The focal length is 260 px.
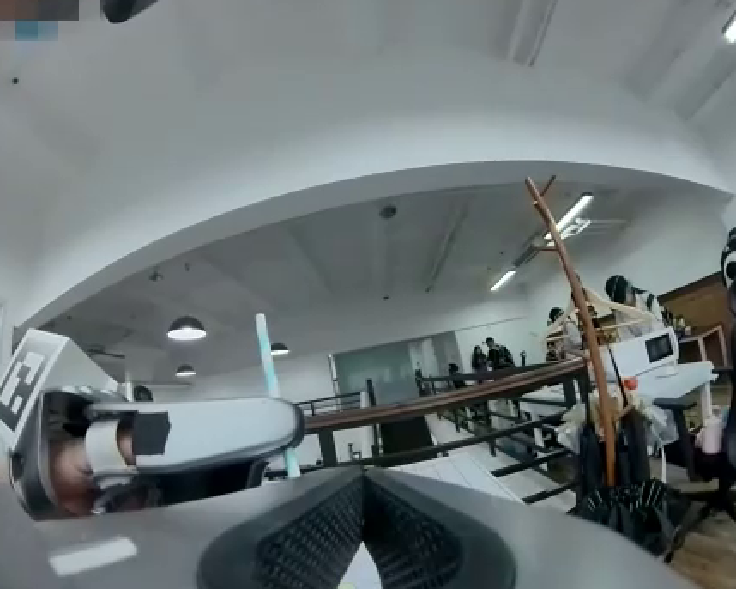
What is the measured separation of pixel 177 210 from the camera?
141.2cm

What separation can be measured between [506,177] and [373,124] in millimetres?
875

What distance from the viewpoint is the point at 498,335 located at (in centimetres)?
548.0

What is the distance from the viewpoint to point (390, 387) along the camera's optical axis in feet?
17.246

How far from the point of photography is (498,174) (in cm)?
145.6

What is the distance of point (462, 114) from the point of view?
4.973 ft

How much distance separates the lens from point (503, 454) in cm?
220.5

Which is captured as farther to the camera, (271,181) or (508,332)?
(508,332)

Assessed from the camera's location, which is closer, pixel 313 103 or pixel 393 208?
pixel 313 103

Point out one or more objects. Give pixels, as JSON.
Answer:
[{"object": "straw", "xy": [263, 346]}]

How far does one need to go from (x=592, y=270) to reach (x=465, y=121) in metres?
4.371

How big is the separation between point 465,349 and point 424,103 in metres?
4.857

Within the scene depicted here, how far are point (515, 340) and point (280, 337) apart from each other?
17.558ft

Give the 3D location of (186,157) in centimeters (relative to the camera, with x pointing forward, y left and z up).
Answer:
(156.7, 127.1, 102.7)

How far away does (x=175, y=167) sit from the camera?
154.8 centimetres

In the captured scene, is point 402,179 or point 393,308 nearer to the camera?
point 402,179

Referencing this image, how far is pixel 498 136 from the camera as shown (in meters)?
1.433

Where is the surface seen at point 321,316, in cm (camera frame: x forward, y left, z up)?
(562.5, 102.0, -47.7)
